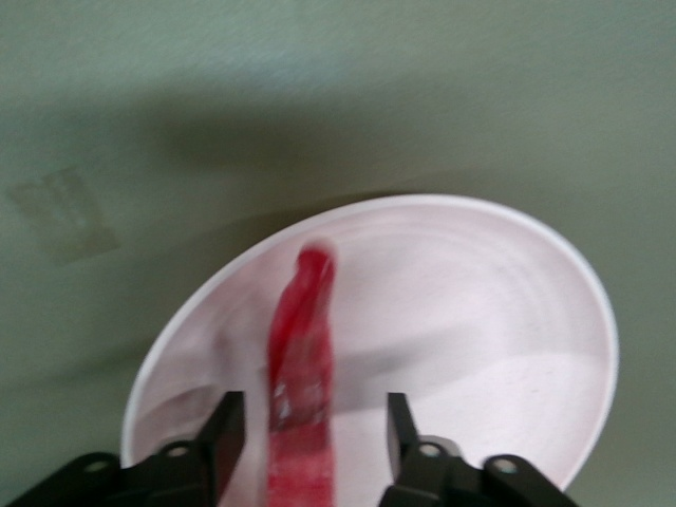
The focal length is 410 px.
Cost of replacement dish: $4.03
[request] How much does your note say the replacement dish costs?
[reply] $4.03
[request] Which of the surface at x=219, y=414 and the pink plate near x=475, y=327 is the camera farther from?
[reply] The pink plate near x=475, y=327, it's more distant.
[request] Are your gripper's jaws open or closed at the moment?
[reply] Open, spread apart
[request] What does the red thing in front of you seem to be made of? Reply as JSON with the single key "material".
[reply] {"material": "shiny plastic"}
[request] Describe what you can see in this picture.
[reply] A blurry view past two black gripper fingers shows a long, shiny red object over a pale pinkish-white plate on a grey-green surface.
